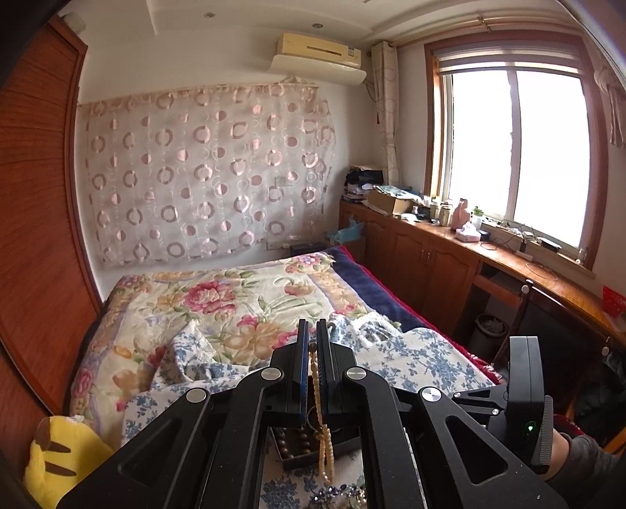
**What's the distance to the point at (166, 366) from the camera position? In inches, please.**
25.2 in

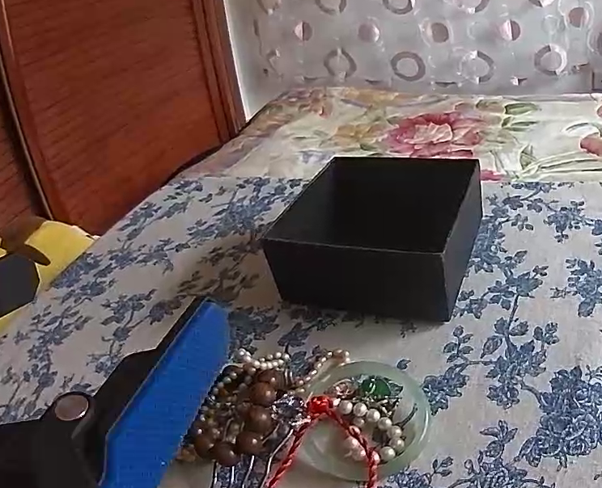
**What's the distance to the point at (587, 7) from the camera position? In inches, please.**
65.4 in

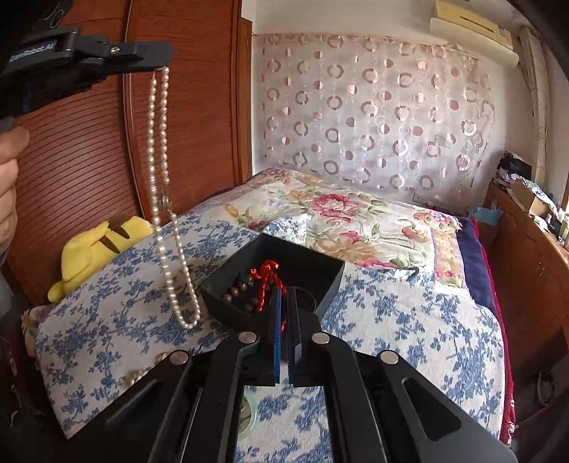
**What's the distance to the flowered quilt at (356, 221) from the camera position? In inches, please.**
41.0 in

